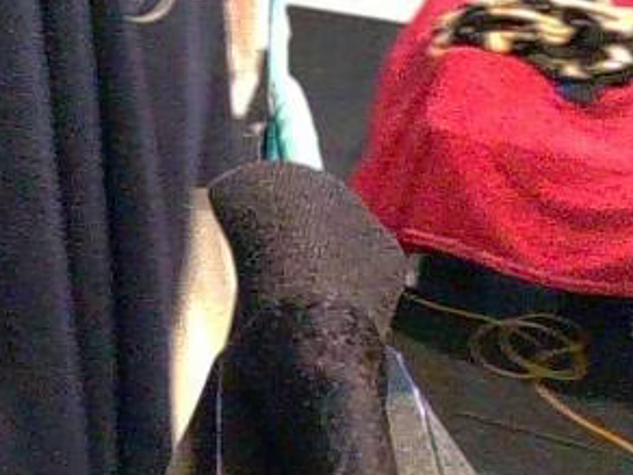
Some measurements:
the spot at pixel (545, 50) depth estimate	1.24 m
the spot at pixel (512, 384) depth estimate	1.31 m
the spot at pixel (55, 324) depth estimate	0.25 m
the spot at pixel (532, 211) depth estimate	1.16 m
